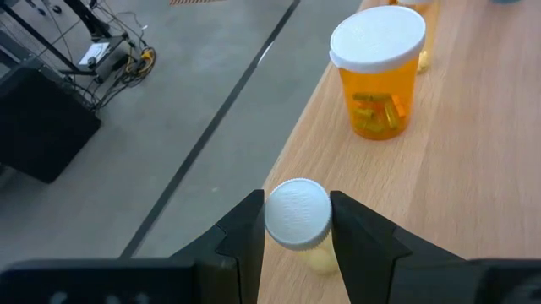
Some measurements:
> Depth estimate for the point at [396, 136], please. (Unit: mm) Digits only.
173
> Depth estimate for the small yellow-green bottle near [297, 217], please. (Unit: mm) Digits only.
96
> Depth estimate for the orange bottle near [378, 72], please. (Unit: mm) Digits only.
128
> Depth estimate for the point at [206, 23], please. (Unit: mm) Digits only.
2557
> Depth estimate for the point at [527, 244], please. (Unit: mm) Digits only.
122
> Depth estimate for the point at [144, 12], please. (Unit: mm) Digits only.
3239
